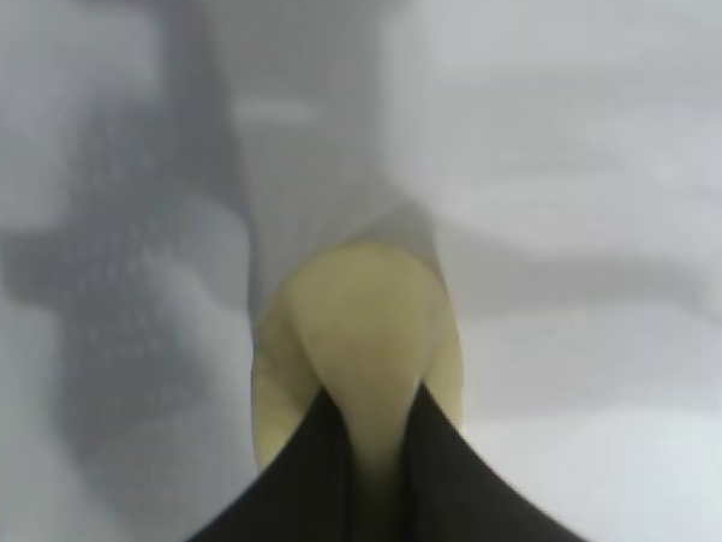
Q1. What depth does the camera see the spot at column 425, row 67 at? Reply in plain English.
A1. I'd say 14.0 cm.

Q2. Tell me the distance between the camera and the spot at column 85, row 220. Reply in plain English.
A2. The depth is 17.2 cm.

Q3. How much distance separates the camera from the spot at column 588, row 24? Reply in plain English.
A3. 12.9 cm, roughly.

